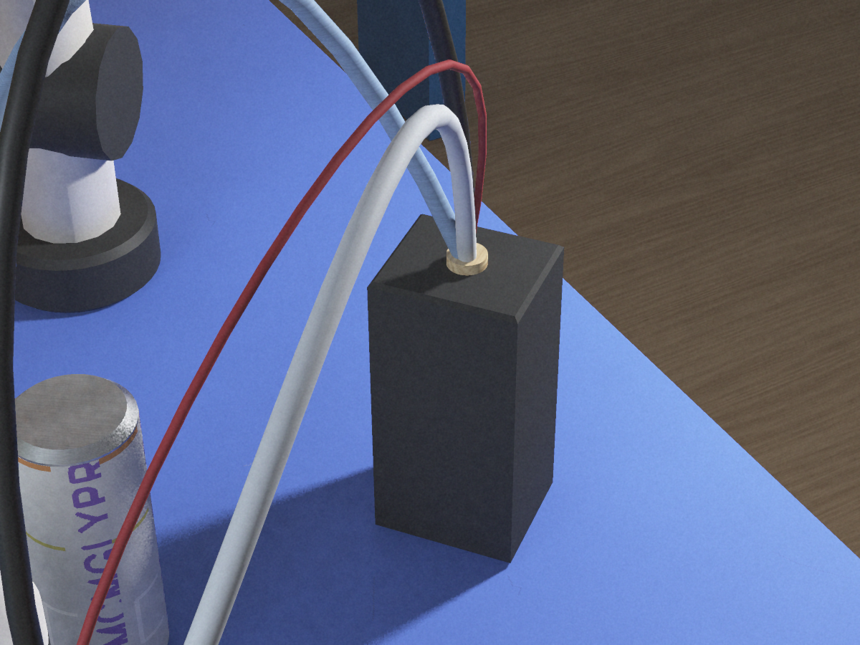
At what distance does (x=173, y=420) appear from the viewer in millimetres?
489

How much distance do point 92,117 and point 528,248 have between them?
0.832 ft

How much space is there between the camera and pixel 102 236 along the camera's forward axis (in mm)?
962

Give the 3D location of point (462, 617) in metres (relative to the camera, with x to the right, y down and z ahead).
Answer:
(0.014, 0.129, 0.792)

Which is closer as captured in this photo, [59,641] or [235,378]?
[59,641]

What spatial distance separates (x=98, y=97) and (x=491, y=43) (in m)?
1.615

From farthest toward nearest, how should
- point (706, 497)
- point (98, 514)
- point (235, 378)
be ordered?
point (235, 378) → point (706, 497) → point (98, 514)

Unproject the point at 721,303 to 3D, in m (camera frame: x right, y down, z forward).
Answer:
(0.323, -0.021, 2.000)

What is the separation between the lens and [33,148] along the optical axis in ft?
3.026

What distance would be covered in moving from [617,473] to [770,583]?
0.096 metres

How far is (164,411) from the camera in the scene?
2.961 ft

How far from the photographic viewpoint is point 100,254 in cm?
95.0

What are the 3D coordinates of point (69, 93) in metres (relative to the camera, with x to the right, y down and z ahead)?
(-0.178, -0.113, 0.891)

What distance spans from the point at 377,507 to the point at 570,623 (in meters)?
0.105

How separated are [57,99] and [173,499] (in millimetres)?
208

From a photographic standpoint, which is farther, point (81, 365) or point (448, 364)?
point (81, 365)

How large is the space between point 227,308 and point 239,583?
51.9cm

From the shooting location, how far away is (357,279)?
3.244 ft

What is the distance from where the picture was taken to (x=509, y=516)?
79.7 cm

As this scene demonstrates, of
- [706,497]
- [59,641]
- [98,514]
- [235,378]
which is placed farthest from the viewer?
[235,378]

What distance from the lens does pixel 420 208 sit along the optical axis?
1043 millimetres

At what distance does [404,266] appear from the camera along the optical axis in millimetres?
759
